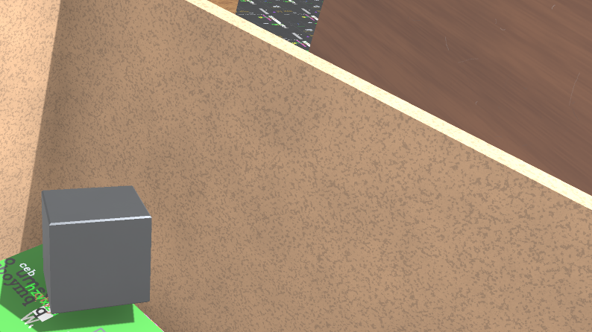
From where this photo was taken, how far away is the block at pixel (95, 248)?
Close to 308 mm.
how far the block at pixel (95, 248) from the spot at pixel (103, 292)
Just about 23 mm.
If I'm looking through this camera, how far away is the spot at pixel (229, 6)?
Maybe 2578 mm.
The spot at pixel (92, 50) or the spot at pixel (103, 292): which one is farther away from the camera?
The spot at pixel (92, 50) is the more distant one.
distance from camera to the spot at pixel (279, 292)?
362 mm or so.
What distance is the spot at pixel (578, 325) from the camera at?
About 276 mm.
